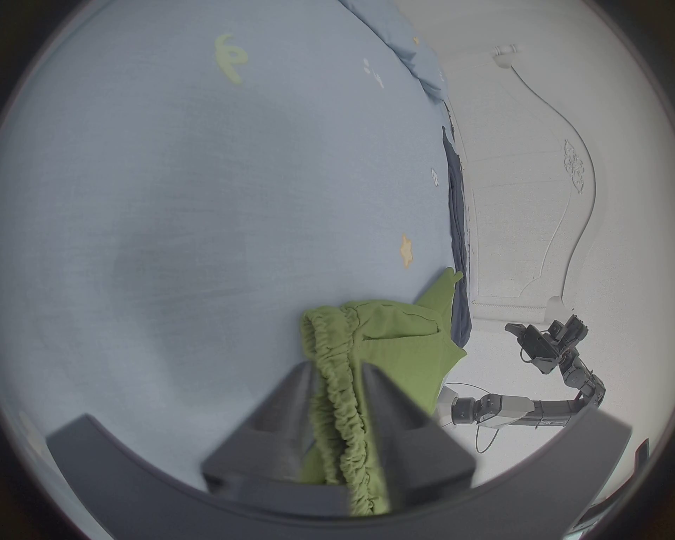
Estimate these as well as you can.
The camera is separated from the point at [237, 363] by 7.3 cm.
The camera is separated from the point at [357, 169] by 13.6 cm.
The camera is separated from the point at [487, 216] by 64.9 cm.
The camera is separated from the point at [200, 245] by 6.3 cm.
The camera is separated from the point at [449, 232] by 38.8 cm.
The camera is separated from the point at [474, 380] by 74.2 cm.
